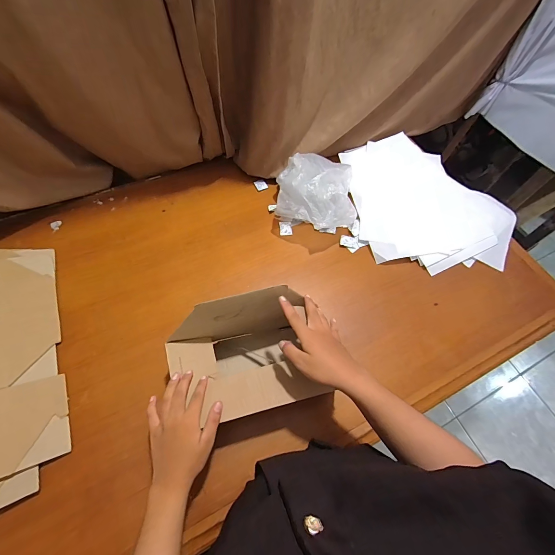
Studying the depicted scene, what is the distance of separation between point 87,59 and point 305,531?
691 mm

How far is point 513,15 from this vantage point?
0.713m

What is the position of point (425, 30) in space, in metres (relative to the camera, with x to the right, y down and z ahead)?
(0.324, -0.541, 0.647)

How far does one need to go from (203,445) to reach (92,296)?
1.327 ft

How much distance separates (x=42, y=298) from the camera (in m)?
0.595

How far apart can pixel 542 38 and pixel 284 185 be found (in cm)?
77.1

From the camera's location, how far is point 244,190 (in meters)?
0.771

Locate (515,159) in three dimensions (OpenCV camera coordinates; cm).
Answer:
(99.0, -49.3, 123.1)

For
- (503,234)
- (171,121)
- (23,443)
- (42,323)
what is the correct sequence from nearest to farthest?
(23,443), (42,323), (171,121), (503,234)

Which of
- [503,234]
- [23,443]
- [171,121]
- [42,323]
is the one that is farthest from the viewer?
[503,234]

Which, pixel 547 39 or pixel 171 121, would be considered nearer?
pixel 171 121

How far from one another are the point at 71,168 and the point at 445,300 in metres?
0.888

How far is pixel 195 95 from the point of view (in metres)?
0.601

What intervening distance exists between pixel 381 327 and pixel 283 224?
1.091 feet

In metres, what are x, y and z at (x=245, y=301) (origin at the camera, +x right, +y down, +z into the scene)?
(-0.050, 0.038, 0.473)

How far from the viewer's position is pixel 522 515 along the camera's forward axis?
7.43 inches

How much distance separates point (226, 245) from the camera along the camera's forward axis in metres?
0.687

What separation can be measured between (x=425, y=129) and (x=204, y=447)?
3.343 feet

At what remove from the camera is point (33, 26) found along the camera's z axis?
0.420 meters

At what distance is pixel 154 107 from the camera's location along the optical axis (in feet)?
1.959

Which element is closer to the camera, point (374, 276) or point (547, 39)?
point (374, 276)

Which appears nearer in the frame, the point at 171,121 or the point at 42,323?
the point at 42,323

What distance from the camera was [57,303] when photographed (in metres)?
0.599
